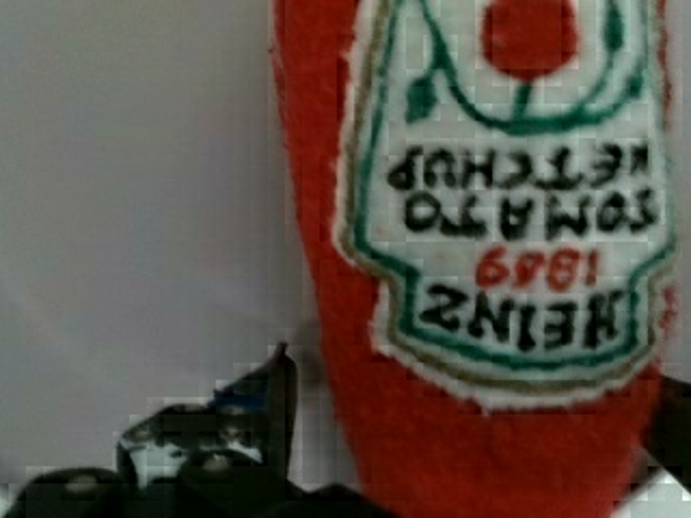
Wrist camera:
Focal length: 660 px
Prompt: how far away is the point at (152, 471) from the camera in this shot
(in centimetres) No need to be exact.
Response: 11 centimetres

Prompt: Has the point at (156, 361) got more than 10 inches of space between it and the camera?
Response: No

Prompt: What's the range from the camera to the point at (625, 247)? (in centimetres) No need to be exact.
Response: 12 centimetres

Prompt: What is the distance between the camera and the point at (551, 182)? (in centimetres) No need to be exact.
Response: 11 centimetres

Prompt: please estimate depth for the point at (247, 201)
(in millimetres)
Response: 164 millimetres

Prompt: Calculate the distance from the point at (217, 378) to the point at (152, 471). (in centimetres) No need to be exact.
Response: 6 centimetres

